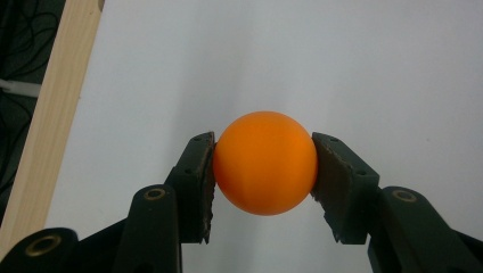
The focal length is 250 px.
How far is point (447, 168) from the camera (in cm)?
20.0
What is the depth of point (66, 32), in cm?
36.3
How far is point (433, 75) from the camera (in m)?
0.212
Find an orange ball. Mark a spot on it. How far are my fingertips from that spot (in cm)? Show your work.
Where the fingertips would meet: pixel (262, 152), depth ≈ 11.4 cm
Orange ball: pixel (265, 152), depth ≈ 7.9 cm
Forward = object depth − fingertip depth = 7.9 − 11.4 = -3.5 cm
Right of the fingertips ≈ -0.2 cm
Down from the fingertips ≈ -0.2 cm
Distance = √(forward² + right² + down²) = √((-3.5)² + (-0.2)² + (-0.2)²) = 3.5 cm
